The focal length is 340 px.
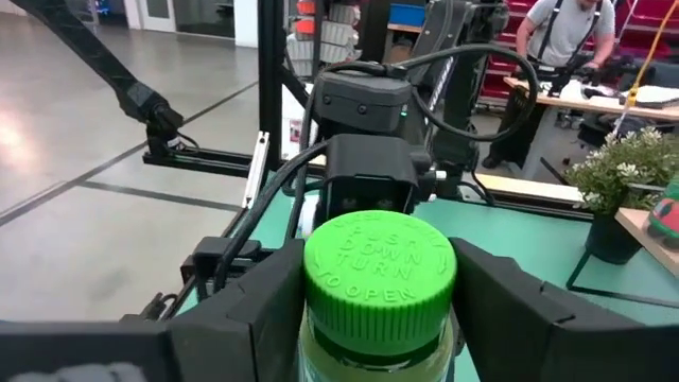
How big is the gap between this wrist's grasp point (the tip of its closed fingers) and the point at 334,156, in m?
0.094

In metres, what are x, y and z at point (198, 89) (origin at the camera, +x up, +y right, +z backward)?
(1.116, -1.548, -3.724)

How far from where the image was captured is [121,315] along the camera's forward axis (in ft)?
4.495

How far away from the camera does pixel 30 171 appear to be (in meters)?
2.206

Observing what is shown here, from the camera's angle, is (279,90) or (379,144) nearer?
(379,144)

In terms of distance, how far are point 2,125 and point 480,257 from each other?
3820 mm

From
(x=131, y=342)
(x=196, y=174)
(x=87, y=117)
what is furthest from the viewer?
(x=87, y=117)

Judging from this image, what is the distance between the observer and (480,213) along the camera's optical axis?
2.159 feet

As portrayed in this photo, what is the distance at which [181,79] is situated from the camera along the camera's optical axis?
13.083 ft

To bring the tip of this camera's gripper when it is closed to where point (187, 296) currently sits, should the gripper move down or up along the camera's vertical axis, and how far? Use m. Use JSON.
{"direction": "down", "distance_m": 0.113}

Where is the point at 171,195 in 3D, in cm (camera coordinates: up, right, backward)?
(-2.2, -105.5, -212.6)

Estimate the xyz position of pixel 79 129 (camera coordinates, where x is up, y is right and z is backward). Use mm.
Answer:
(510, -2148, -2788)

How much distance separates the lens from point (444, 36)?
35.2 cm

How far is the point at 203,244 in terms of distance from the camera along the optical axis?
7.59 inches

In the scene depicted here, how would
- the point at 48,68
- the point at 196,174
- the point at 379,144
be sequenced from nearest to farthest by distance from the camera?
the point at 379,144
the point at 196,174
the point at 48,68

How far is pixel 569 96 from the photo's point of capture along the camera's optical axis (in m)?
2.150

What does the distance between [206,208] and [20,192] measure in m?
1.081

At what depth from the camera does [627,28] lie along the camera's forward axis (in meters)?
3.585

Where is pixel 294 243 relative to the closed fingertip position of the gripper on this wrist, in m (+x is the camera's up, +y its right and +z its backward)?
(0.003, -0.024, 0.008)

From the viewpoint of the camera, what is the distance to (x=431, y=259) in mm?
93

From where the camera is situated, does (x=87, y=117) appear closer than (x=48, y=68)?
Yes

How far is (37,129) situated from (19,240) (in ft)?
5.008

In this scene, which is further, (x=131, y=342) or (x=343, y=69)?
(x=343, y=69)

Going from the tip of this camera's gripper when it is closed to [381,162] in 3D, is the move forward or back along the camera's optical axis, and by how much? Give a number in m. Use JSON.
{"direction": "forward", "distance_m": 0.077}

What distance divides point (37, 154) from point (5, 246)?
1.076 meters

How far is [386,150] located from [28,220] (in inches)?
91.82

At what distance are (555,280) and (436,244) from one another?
533mm
